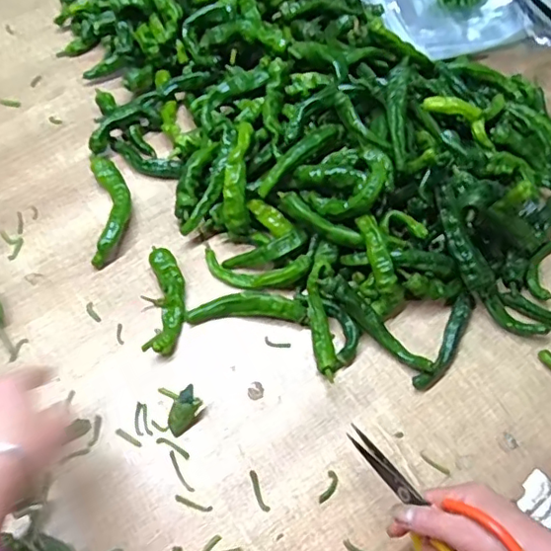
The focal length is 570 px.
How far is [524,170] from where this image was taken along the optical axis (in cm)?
63.8

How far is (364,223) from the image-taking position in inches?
23.22

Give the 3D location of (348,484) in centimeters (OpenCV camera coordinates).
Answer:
(6.8, 19.4, 53.5)

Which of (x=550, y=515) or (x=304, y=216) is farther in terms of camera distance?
(x=304, y=216)

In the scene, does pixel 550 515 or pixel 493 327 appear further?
pixel 493 327

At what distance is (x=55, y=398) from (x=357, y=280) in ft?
1.10

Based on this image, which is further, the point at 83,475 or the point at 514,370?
the point at 514,370

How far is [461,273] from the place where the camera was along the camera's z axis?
1.964 feet

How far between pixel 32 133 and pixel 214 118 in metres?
0.26

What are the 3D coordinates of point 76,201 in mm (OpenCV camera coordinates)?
(-240, -89, 694)

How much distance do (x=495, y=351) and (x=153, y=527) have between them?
15.01 inches

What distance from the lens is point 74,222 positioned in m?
0.68

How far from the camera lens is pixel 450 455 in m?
0.55

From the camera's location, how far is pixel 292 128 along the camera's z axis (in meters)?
0.64

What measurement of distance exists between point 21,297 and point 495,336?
1.684ft

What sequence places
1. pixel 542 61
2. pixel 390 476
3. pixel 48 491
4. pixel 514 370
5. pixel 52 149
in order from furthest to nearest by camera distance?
pixel 542 61 → pixel 52 149 → pixel 514 370 → pixel 48 491 → pixel 390 476

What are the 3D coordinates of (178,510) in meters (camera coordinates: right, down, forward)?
(-0.089, 0.214, 0.524)

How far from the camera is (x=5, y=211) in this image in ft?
2.24

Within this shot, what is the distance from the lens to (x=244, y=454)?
0.55 m

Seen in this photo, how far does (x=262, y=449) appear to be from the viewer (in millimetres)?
550

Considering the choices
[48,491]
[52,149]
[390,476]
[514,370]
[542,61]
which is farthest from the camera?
[542,61]

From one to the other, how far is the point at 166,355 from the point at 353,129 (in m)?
0.32

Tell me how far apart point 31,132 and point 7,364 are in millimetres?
324
